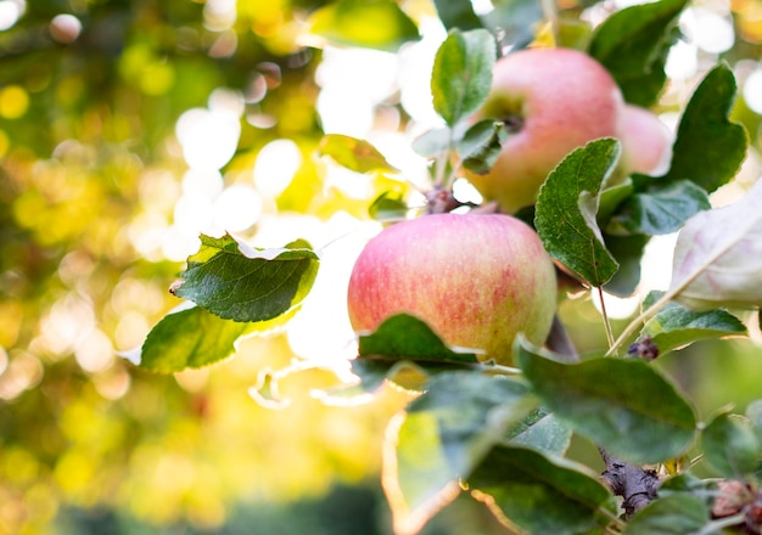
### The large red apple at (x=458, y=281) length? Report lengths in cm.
7.3

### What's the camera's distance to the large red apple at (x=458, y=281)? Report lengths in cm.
44.5

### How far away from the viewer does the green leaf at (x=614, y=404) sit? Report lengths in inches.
14.3

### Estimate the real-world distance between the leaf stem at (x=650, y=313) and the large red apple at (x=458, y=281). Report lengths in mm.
68

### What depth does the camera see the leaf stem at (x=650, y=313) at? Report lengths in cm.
42.6

